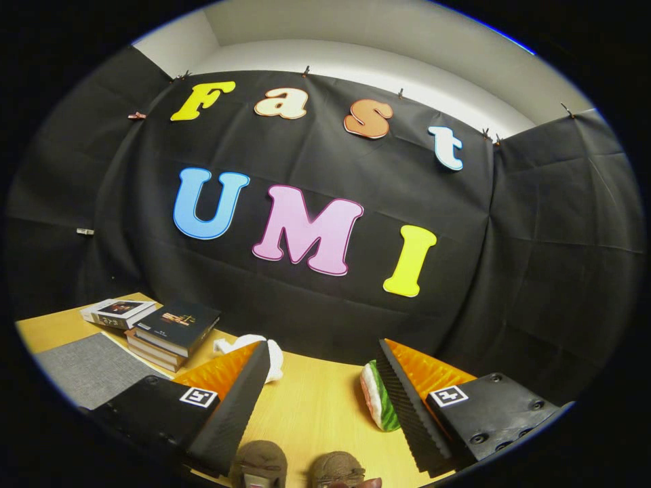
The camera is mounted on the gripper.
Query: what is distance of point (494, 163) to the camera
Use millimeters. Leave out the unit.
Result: 860
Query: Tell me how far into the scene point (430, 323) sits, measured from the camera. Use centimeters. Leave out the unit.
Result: 83.7
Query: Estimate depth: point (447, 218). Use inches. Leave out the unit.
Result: 33.1
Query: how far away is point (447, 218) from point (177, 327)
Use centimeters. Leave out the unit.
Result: 104.1
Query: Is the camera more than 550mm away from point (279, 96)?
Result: Yes.
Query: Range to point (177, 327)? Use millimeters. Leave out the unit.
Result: 421
